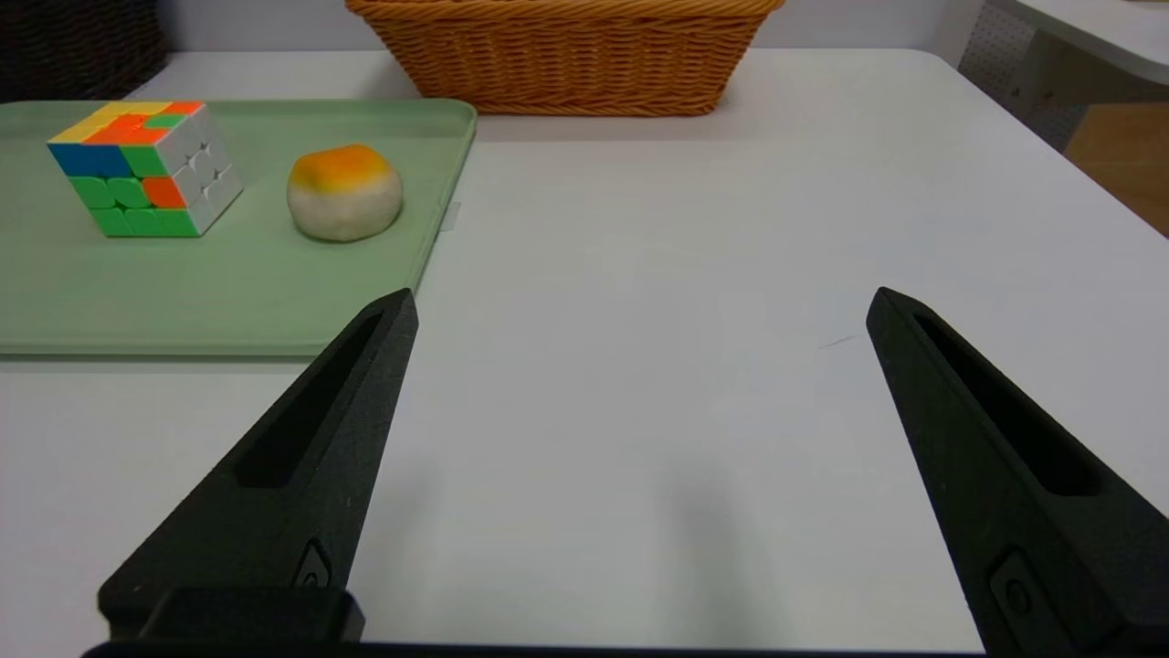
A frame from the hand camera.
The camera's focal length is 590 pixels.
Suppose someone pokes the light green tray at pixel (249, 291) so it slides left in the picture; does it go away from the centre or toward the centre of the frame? away from the centre
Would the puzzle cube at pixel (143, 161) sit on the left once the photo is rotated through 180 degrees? no
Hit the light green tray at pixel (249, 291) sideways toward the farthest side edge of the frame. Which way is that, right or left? right
